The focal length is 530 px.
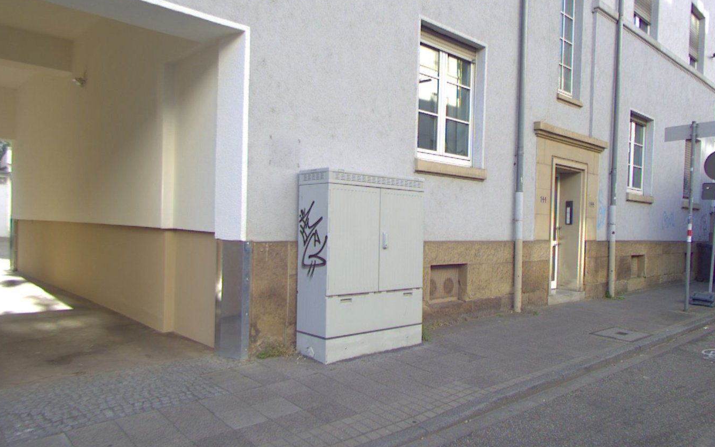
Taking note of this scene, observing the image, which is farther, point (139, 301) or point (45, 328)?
point (139, 301)

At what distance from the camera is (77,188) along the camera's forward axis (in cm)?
891

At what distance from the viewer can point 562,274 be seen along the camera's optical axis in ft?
33.3

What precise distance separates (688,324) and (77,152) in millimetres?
9966

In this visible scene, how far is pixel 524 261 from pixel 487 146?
6.26 ft

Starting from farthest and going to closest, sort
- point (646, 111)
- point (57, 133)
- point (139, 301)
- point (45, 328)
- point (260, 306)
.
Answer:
point (646, 111) > point (57, 133) > point (139, 301) > point (45, 328) > point (260, 306)

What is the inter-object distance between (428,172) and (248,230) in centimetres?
271

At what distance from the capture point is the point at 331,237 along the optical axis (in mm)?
5131

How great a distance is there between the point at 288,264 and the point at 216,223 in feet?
2.68

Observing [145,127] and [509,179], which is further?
[509,179]

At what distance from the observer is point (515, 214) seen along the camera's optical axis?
27.0 feet

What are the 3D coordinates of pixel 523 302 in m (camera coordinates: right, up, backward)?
(2.65, -1.20, -8.34)

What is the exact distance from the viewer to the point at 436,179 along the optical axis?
23.0 feet

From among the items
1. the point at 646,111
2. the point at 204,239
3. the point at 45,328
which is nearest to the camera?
the point at 204,239

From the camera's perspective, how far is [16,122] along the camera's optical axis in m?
12.7

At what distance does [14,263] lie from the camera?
41.9 feet

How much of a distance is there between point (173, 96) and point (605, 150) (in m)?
8.16

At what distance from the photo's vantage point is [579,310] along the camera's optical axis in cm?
838

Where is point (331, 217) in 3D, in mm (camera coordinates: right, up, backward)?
(-242, 56, -5135)

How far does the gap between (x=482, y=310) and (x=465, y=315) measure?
1.40 ft

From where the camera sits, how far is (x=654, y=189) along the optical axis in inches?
482

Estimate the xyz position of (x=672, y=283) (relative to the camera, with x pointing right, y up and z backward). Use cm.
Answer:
(770, -141, -1273)

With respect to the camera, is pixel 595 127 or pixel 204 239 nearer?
pixel 204 239
